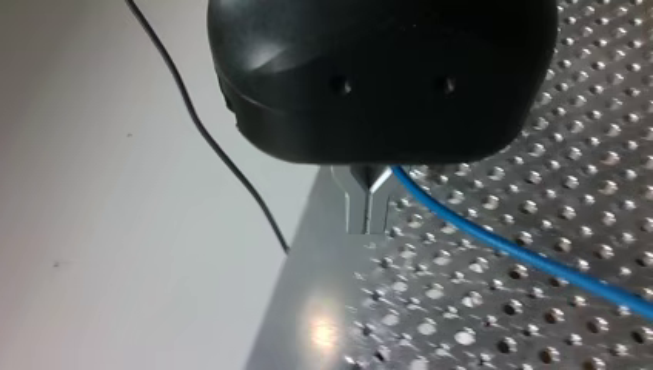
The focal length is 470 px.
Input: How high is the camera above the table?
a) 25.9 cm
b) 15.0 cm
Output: a) 25.9 cm
